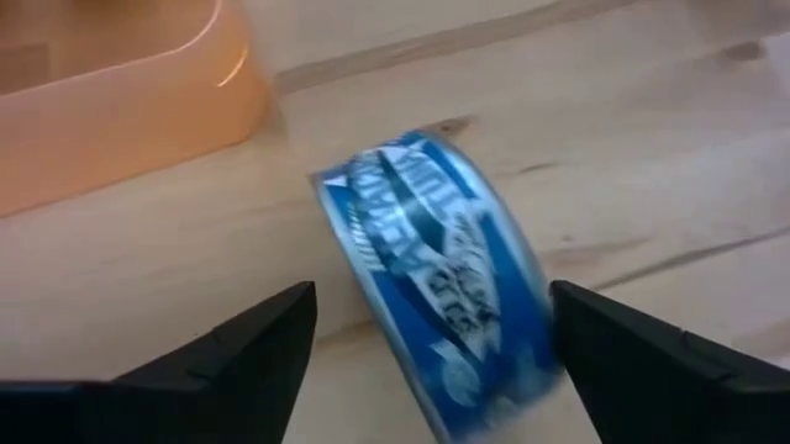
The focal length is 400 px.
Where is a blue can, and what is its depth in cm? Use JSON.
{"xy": [435, 284], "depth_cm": 7.7}
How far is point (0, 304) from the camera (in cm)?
15.6
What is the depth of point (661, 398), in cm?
6.8
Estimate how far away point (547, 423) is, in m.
0.150
